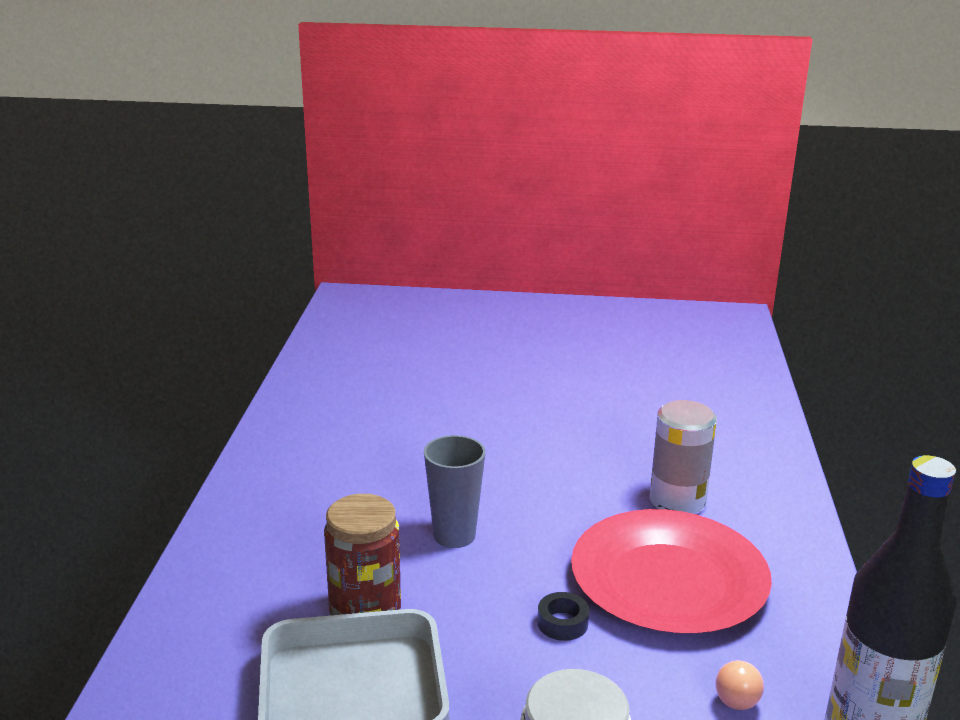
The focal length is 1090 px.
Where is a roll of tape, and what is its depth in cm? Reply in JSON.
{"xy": [563, 625], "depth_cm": 105.9}
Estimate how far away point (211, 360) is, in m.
3.00
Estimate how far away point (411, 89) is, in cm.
169.3
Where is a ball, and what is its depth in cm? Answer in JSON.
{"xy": [739, 685], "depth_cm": 96.6}
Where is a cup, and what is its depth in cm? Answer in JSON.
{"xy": [454, 487], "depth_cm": 115.3}
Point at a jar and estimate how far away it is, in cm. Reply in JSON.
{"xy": [362, 555], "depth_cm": 102.7}
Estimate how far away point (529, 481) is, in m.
1.32
